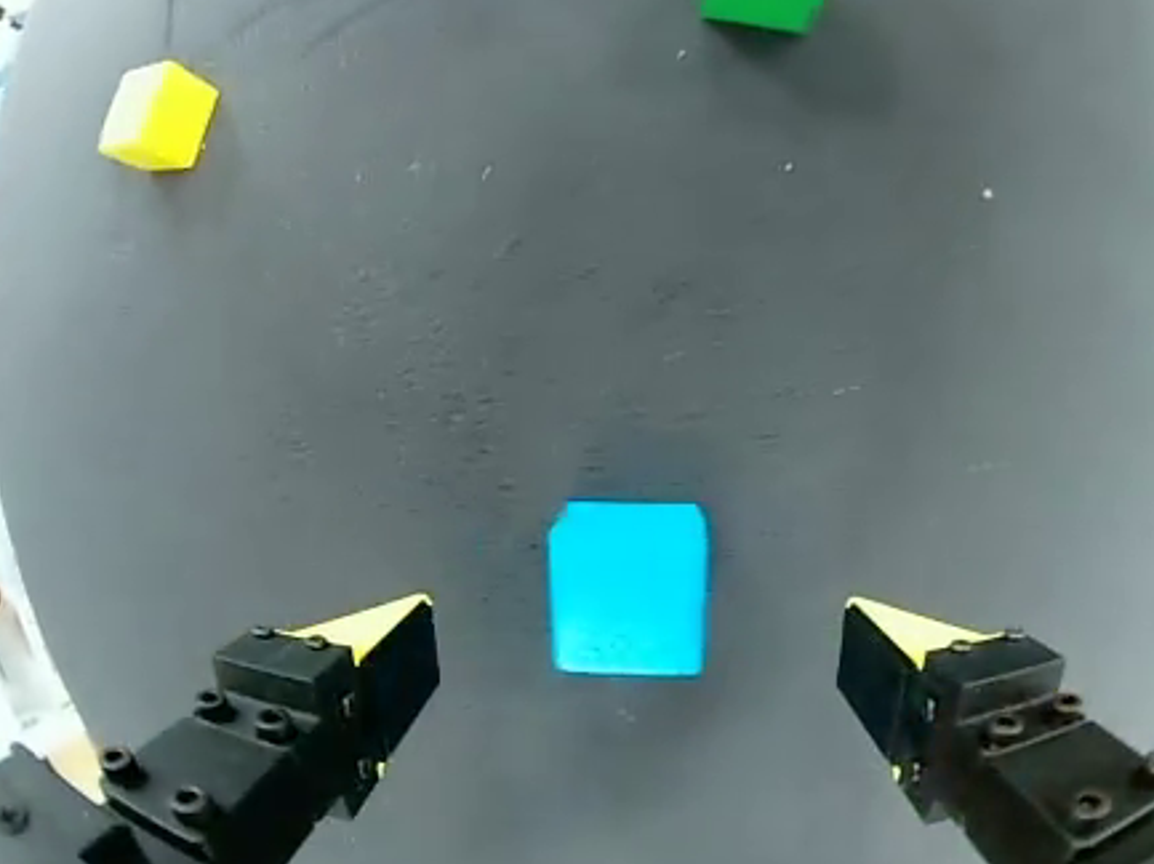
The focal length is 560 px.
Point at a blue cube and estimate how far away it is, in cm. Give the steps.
Pixel: (624, 561)
Edges: (550, 589), (704, 589)
Apparent size = 704 - 550 = 154 px
Actual size ≈ 3.0 cm
Distance = focal length * actual size / apparent size = 560 * 3.0 / 154 = 10.9 cm
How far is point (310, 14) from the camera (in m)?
0.133
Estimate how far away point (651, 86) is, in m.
0.129
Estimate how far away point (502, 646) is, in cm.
13.4
